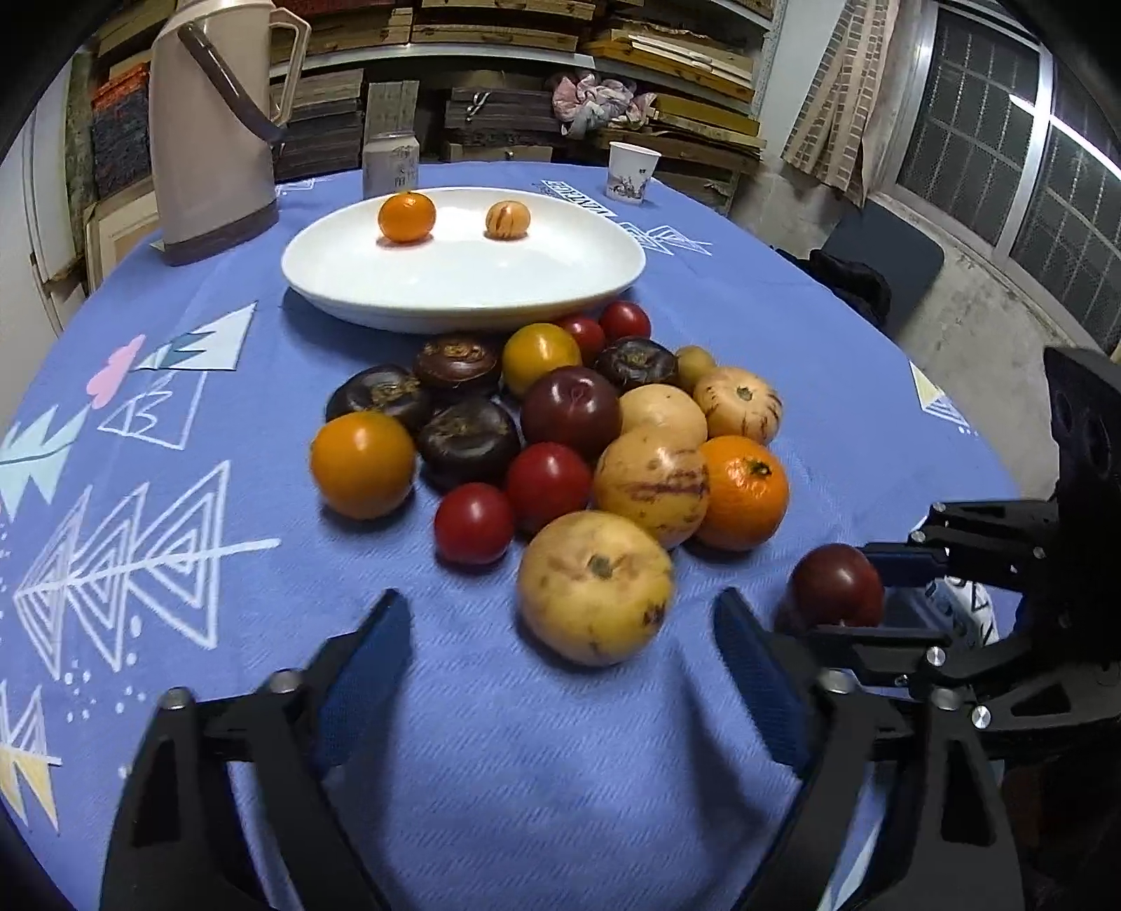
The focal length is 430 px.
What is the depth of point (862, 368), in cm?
31.0
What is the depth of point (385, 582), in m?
0.136
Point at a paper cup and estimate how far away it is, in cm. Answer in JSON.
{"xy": [632, 165], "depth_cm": 46.3}
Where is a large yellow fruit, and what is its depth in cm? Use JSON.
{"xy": [593, 577], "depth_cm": 11.4}
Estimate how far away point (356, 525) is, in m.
0.148
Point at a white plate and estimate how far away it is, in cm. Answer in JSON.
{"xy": [457, 279], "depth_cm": 26.6}
